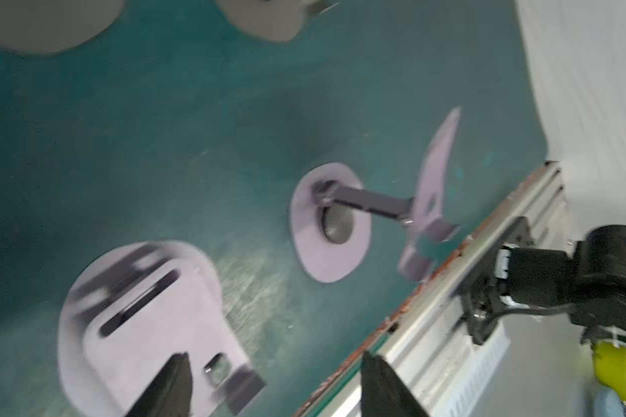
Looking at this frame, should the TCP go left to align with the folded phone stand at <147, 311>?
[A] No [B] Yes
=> [B]
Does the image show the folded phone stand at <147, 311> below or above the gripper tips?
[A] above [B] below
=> [A]
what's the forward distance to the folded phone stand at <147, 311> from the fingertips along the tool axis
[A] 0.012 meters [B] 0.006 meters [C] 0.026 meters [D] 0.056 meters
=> [D]
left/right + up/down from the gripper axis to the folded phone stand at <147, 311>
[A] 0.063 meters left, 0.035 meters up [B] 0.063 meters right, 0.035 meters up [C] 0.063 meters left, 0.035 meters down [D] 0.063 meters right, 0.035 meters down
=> [C]
